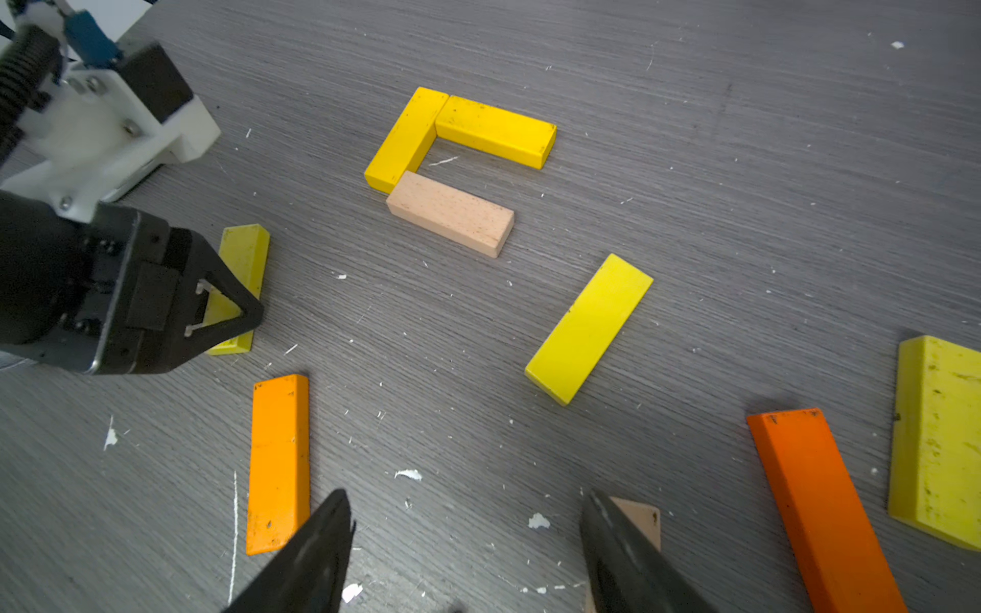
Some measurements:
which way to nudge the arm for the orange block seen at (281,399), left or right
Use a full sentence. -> With respect to the fingers, the orange block seen at (281,399) is located on the left.
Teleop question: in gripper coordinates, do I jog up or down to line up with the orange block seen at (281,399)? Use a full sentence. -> To aim directly at the orange block seen at (281,399), the end effector must shift, in its own frame, down.
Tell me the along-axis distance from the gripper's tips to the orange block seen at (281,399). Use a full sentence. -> The fingertips would draw level with the orange block seen at (281,399) after a forward move of 101 mm.
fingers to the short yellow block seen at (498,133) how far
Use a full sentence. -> The Euclidean distance from the gripper fingertips to the short yellow block seen at (498,133) is 239 mm.
